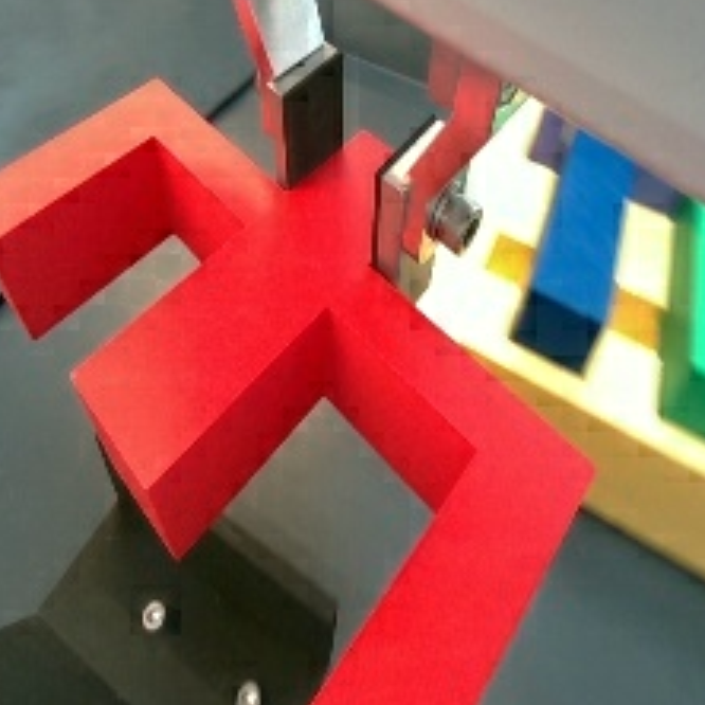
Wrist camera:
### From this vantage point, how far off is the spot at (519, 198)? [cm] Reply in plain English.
32cm.

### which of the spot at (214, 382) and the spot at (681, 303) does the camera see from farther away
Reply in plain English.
The spot at (681, 303) is more distant.

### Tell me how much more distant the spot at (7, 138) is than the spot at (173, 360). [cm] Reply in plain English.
About 21cm further away.

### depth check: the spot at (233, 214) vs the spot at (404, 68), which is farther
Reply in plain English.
The spot at (404, 68) is further.

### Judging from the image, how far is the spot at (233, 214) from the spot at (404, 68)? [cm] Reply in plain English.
42cm

